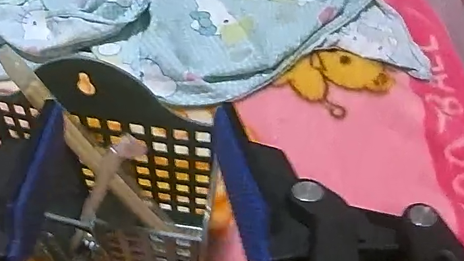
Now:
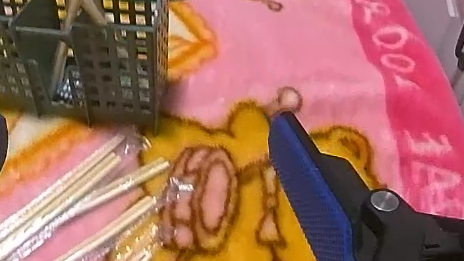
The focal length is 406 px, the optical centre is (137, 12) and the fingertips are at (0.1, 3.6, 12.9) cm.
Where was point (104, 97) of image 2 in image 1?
out of view
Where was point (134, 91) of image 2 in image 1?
out of view
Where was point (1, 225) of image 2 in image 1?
out of view
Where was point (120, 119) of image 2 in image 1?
out of view
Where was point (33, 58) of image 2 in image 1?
[49, 231]
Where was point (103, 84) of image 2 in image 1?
out of view
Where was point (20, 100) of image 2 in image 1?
[37, 254]
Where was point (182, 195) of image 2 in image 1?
out of view
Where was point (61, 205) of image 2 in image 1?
out of view
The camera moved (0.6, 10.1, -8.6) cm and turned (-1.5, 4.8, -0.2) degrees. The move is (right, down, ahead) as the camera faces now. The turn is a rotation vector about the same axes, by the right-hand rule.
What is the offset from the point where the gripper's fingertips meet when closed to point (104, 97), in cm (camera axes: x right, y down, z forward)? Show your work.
Match in image 1: out of view, so can't triangulate
Depth ≈ 32.3 cm
Right of the camera = (x - centre x) × depth / focal length = (104 - 137) × 32.3 / 406 = -2.6 cm
Down from the camera = (y - centre y) × depth / focal length = (97 - 12) × 32.3 / 406 = 6.8 cm
Offset = (right, down, depth) - fingertips = (-2.6, 6.8, 32.3) - (0.1, 3.6, 12.9) = (-2.7, 3.2, 19.4) cm
If I closed now, would that point be between the fingertips? no
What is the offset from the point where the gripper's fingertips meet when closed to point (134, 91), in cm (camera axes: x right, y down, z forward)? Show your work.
Match in image 1: out of view, so can't triangulate
Depth ≈ 31.2 cm
Right of the camera = (x - centre x) × depth / focal length = (134 - 137) × 31.2 / 406 = -0.2 cm
Down from the camera = (y - centre y) × depth / focal length = (91 - 12) × 31.2 / 406 = 6.1 cm
Offset = (right, down, depth) - fingertips = (-0.2, 6.1, 31.2) - (0.1, 3.6, 12.9) = (-0.3, 2.5, 18.3) cm
If I closed now, would that point be between the fingertips? no
